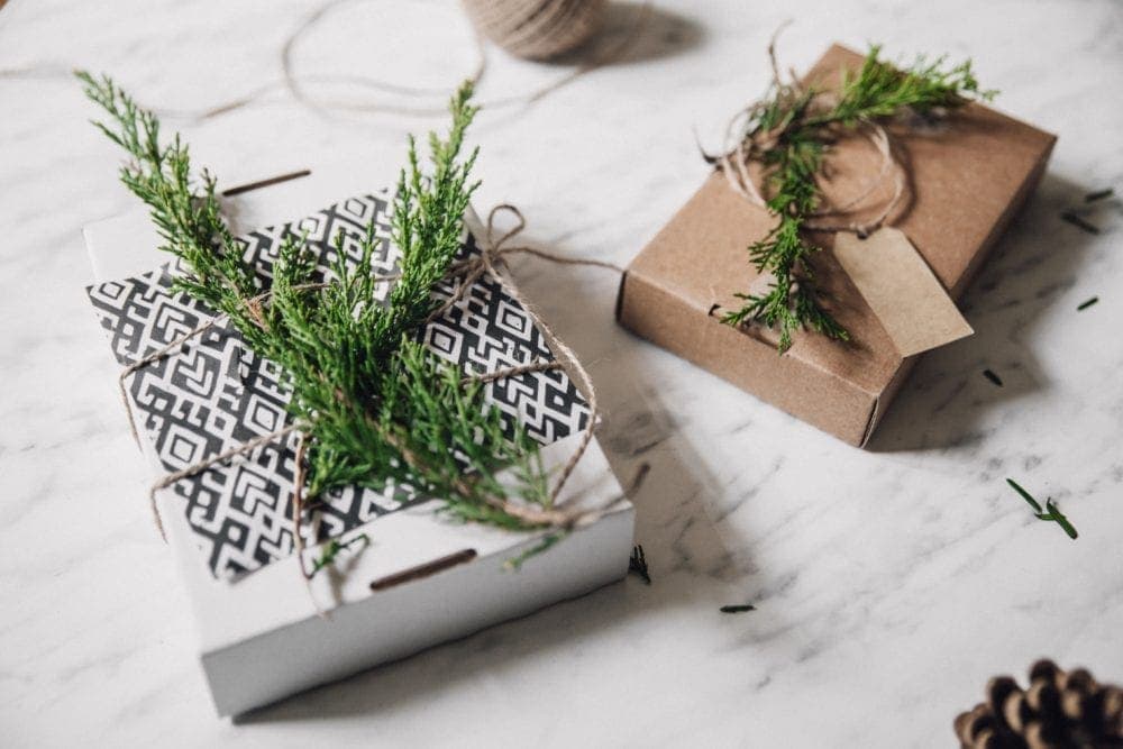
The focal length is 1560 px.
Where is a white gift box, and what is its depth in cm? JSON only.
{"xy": [395, 554], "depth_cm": 58.0}
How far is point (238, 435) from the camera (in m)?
0.60
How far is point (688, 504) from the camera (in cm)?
66.5
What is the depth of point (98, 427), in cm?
67.3
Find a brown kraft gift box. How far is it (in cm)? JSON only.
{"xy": [815, 365], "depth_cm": 64.8}
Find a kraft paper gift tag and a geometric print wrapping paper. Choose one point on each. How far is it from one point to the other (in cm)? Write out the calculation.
Kraft paper gift tag: pixel (901, 290), depth ~ 67.0 cm
Geometric print wrapping paper: pixel (256, 400), depth ~ 60.8 cm
Gap across the image ~ 26.9 cm
Depth gap = 67.0 - 60.8 = 6.2 cm
Total distance = sqrt(gap across the image**2 + depth gap**2) = sqrt(26.9**2 + 6.2**2) = 27.6 cm
